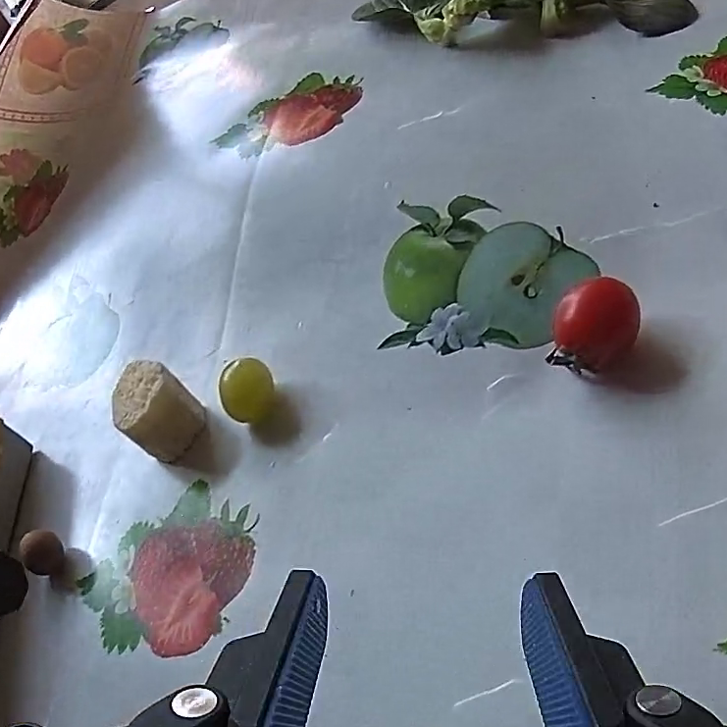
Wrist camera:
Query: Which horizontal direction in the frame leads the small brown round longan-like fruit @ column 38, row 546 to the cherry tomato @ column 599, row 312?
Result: Right
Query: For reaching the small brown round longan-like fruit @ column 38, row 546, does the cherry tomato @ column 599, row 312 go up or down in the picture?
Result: Down
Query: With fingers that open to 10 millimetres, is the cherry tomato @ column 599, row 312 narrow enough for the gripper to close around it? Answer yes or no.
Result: No
